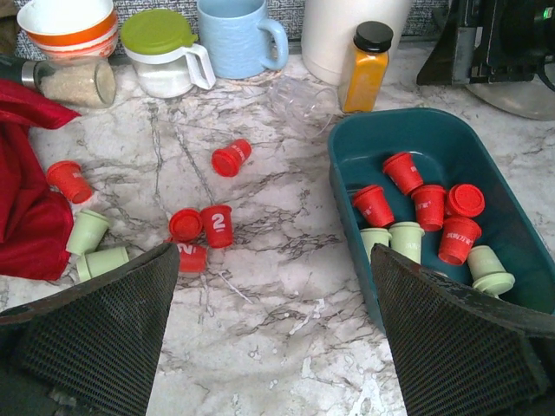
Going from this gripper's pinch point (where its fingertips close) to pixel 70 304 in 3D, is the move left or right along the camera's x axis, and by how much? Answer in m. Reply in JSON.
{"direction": "left", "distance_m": 0.043}

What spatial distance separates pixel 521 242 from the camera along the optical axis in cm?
30.6

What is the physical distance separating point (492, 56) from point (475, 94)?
16.9cm

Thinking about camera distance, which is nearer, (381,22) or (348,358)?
(348,358)

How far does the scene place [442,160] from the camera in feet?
1.30

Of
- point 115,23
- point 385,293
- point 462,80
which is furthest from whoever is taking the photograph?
point 115,23

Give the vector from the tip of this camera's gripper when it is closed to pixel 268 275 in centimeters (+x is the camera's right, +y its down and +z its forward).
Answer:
(-0.3, 4.9, 19.4)

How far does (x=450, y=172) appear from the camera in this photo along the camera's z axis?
0.39 m

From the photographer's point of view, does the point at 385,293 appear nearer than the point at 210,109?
Yes

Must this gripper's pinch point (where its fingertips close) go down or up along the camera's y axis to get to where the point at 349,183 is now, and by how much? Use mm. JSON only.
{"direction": "up", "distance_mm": 48}

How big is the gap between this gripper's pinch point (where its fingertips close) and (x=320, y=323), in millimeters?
200

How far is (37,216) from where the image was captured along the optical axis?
1.168 ft

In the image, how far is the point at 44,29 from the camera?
41.4cm

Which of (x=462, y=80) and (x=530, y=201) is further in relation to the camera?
(x=530, y=201)

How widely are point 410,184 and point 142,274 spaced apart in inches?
12.78

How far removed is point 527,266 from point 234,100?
0.39 metres

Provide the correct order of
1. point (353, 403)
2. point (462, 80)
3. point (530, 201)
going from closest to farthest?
point (353, 403), point (462, 80), point (530, 201)

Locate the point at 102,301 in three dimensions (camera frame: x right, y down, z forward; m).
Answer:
(-0.045, 0.024, 0.086)

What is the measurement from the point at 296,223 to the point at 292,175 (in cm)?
6.4

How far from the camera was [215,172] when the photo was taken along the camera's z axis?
406mm

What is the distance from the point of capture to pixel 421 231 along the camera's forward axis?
0.34m

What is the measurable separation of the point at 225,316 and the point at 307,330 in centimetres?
7.8

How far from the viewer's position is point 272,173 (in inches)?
16.03

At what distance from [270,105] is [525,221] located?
0.32m

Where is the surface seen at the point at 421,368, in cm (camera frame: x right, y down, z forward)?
(4.2, 4.7, 9.9)

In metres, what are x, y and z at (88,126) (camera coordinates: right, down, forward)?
(-0.245, -0.107, 0.436)

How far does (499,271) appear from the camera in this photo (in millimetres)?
317
